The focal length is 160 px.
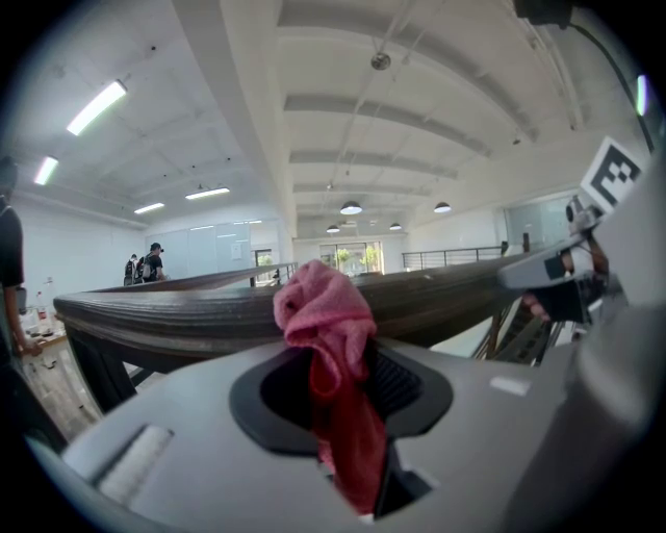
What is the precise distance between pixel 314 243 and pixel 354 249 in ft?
5.942

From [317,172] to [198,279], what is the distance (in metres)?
4.532

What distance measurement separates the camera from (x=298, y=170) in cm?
402.4

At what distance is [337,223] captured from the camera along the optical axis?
682.2 centimetres

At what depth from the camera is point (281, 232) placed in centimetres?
447.8

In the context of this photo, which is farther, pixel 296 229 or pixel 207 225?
pixel 296 229

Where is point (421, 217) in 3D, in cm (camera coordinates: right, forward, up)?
(391.5, 629.1, 180.9)

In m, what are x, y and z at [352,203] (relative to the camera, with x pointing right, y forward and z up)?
(0.426, 3.564, 1.286)

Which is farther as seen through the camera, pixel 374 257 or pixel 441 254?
pixel 374 257

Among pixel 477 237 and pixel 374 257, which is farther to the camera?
pixel 374 257

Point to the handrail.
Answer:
(176, 311)

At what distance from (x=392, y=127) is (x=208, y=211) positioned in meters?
5.554

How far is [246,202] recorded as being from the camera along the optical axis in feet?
14.090

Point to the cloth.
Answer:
(331,354)

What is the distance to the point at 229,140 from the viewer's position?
2.438 meters

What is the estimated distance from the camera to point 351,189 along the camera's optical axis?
5094 millimetres

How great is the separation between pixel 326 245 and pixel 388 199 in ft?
11.036

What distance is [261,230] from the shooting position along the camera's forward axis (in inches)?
193.60

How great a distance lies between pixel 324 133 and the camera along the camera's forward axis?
284.3cm
